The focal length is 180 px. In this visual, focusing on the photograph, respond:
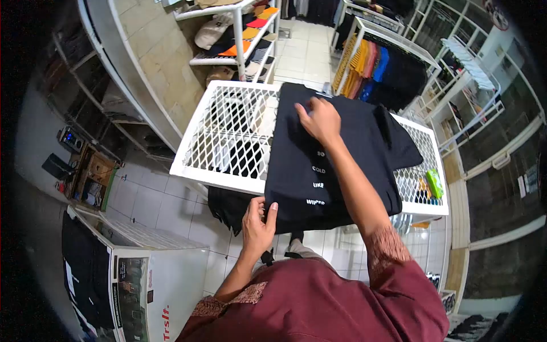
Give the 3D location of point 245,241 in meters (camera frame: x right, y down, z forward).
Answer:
(-0.088, 0.165, 0.377)

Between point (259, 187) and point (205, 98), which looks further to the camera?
point (205, 98)

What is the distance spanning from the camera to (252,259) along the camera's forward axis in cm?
35.8

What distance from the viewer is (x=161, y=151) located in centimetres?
94.0

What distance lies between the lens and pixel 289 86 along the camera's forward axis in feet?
1.85

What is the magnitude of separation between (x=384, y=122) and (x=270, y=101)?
39.5cm

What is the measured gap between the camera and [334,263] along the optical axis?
52.19 inches

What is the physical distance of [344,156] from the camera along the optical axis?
376 millimetres

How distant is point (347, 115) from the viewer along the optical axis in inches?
22.04

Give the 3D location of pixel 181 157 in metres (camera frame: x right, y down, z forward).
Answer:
(-0.304, -0.036, 0.457)

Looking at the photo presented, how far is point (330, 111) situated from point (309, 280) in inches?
15.21

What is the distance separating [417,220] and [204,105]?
39.88 inches

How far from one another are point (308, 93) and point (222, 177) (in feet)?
1.27

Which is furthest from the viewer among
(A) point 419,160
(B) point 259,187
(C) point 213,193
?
(C) point 213,193

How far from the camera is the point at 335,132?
0.39 m

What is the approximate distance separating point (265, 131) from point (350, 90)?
163.1 centimetres

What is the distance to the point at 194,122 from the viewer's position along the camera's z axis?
1.637ft

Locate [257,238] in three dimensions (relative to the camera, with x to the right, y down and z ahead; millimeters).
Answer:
(-59, 152, 367)

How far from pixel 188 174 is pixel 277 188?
0.826ft

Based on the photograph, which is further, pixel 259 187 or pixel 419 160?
pixel 419 160

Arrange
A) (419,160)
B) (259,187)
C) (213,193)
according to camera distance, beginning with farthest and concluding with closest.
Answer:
(213,193)
(419,160)
(259,187)

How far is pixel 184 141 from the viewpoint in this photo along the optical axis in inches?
18.70
